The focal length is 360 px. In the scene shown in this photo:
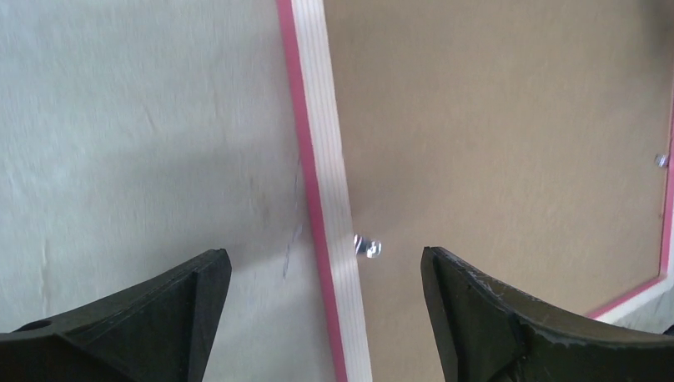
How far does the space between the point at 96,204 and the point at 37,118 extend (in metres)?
0.037

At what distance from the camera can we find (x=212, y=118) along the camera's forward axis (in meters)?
0.157

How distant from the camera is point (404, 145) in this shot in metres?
0.194

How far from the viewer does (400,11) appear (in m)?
0.181

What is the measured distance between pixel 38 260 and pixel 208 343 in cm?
7.6

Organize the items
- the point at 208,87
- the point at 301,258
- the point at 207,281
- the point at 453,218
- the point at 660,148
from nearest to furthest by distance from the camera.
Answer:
the point at 207,281, the point at 208,87, the point at 301,258, the point at 453,218, the point at 660,148

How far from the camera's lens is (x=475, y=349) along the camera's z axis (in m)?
0.099

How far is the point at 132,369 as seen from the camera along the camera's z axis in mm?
83

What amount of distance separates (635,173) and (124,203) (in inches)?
14.12

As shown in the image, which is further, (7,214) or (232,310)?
(232,310)

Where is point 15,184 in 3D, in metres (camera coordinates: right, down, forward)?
(-0.118, -0.002, 0.133)

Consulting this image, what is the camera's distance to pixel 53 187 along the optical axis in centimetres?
13.8

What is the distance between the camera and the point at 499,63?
0.210 m

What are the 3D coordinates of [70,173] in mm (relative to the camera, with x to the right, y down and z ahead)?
(-103, -7, 139)

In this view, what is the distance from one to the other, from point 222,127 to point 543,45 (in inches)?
7.93

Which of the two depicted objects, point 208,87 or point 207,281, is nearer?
point 207,281

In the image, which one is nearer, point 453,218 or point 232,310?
point 232,310

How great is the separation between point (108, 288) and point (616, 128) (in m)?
0.340

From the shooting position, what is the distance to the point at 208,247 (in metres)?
0.164

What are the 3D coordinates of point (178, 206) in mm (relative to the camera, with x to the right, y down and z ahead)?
(-69, 7, 157)

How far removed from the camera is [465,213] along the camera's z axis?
21.6 cm

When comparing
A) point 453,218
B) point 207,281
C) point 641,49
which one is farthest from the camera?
point 641,49

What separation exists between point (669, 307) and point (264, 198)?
0.450 meters
